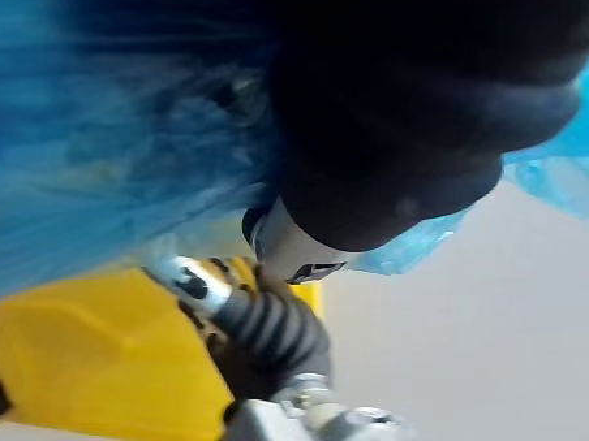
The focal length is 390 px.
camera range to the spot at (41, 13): 7.7 centimetres
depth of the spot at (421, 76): 6.0 centimetres
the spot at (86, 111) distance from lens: 9.8 centimetres
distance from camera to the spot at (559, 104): 6.2 centimetres
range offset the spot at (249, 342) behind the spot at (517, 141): 11.1 centimetres
